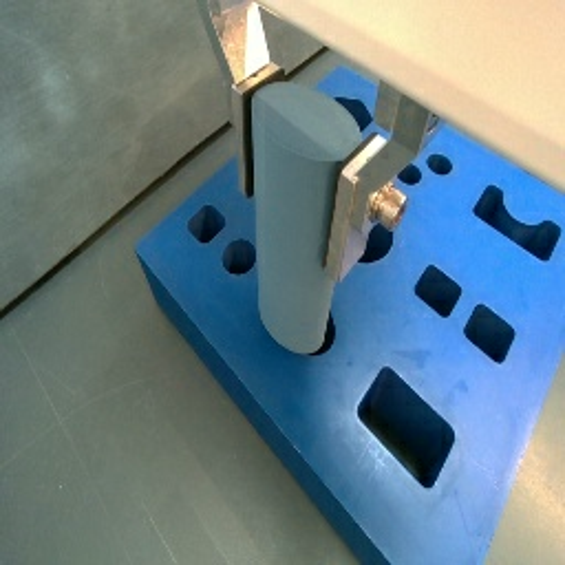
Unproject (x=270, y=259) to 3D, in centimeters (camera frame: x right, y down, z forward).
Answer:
(-0.2, -0.8, 14.8)

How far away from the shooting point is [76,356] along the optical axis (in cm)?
25.2

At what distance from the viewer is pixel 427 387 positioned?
0.601 feet

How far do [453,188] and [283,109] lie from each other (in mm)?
179

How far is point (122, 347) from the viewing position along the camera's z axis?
0.836ft

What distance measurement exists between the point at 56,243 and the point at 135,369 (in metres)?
0.11

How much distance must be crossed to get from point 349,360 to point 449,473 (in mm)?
62

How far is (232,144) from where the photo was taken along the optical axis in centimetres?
35.5

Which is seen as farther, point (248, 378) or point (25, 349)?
point (25, 349)

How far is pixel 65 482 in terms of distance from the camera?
0.21 metres

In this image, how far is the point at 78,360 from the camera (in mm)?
251

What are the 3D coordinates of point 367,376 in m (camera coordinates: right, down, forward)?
(0.050, 0.037, 0.187)

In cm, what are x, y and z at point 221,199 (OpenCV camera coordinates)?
(-3.9, -4.6, 24.9)

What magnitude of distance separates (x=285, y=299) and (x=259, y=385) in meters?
0.05

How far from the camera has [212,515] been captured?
0.669 ft

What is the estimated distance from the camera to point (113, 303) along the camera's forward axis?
0.894ft

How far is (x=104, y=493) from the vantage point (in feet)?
0.69

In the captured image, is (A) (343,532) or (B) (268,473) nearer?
(A) (343,532)

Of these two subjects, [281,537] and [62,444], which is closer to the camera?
[281,537]

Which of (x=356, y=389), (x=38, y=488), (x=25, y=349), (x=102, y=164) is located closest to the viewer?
(x=356, y=389)

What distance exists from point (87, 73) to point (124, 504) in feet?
0.85

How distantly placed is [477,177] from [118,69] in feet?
1.00

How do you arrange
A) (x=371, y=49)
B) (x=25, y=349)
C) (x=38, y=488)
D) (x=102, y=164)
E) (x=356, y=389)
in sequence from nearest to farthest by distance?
1. (x=371, y=49)
2. (x=356, y=389)
3. (x=38, y=488)
4. (x=25, y=349)
5. (x=102, y=164)
